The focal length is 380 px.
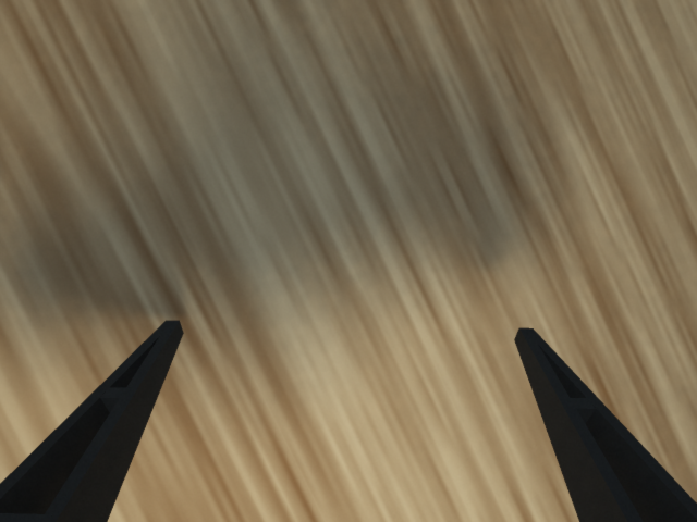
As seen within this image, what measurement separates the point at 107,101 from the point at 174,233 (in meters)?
0.047

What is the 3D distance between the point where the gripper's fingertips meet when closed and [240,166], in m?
0.065

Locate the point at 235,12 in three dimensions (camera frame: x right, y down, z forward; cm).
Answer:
(-3.8, -8.4, 12.9)

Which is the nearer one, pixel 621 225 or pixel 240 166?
pixel 240 166

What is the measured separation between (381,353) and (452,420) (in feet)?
0.115

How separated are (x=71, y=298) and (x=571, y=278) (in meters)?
0.171

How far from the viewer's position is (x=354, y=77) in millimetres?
135

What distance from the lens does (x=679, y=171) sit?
0.504 feet

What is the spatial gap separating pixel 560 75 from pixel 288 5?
0.342ft

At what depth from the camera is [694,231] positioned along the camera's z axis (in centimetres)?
15.4

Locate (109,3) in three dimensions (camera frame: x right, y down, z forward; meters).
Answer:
(-0.077, -0.083, 0.123)

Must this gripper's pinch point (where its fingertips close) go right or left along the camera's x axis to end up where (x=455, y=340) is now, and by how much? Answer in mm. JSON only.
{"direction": "right", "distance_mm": 38}

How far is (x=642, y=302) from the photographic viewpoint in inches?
5.86

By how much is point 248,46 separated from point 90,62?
0.163ft

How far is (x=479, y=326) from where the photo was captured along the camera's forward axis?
0.139 m

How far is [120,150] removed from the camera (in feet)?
0.401

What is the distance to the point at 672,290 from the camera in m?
0.151

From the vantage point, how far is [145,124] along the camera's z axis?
124mm

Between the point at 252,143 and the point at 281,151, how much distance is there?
0.033 feet

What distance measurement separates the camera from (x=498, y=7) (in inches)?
5.67

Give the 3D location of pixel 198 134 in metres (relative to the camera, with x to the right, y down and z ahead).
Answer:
(-0.049, -0.042, 0.126)

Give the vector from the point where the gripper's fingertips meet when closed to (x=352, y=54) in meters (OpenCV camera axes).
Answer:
(0.001, -0.094, 0.017)

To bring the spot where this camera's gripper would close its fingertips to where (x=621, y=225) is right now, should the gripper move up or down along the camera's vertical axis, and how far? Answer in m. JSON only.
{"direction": "up", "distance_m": 0.035}
